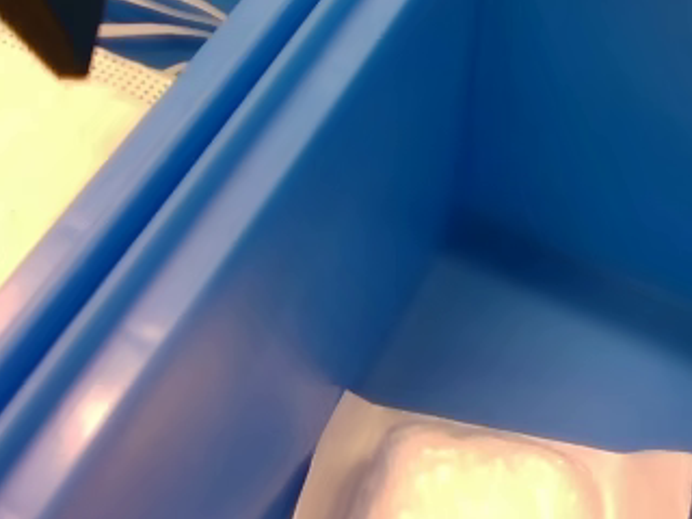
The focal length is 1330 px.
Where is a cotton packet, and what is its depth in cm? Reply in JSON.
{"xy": [420, 504], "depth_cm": 26.7}
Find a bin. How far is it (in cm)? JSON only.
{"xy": [621, 161], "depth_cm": 30.0}
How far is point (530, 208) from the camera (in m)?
0.330
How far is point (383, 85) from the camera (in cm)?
23.4
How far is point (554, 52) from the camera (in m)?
0.283
